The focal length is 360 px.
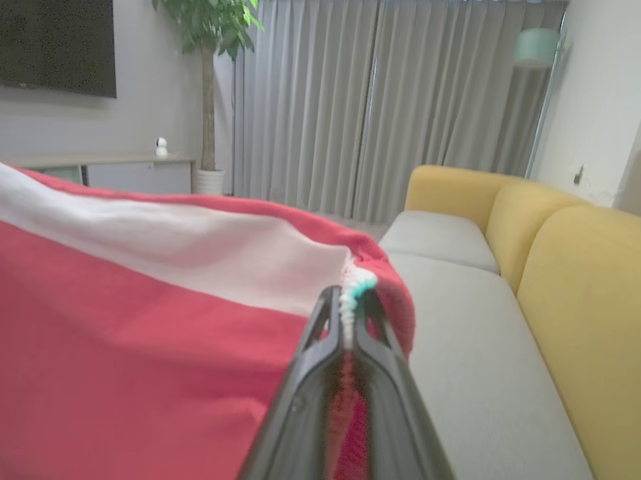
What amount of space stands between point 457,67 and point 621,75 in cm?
186.0

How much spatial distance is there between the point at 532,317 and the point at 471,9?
308.3cm

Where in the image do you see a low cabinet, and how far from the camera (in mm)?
(99, 170), 2226 mm

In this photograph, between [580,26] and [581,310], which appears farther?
[580,26]

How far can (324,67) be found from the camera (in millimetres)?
3620

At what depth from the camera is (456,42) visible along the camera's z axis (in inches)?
125.17

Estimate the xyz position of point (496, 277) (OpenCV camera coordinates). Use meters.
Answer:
(0.683, 0.145, 1.319)

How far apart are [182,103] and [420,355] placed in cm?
325.6

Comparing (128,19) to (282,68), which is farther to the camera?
(282,68)

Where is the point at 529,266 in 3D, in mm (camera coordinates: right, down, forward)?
(778, 99, 1258)

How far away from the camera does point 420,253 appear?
1502 millimetres

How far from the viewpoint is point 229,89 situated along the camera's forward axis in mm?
3873

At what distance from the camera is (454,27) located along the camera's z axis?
316.0 cm

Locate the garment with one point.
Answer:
(99, 340)

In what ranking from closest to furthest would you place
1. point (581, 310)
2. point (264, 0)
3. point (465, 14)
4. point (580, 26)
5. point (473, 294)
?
point (581, 310)
point (473, 294)
point (580, 26)
point (465, 14)
point (264, 0)

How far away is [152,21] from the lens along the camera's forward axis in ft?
9.269

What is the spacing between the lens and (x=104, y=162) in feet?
7.367

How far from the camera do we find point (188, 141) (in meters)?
3.425

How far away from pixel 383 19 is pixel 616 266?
3.380 meters
